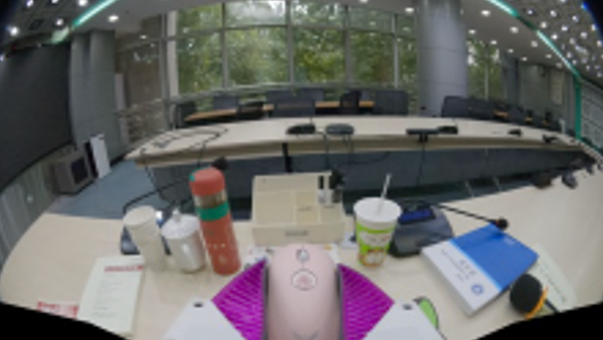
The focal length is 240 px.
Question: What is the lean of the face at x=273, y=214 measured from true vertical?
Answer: 45 deg.

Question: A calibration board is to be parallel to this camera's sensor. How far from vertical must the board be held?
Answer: 21 deg.

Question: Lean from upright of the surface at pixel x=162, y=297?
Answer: 90 deg.

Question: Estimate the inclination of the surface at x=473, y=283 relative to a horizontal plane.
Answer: 2 deg.

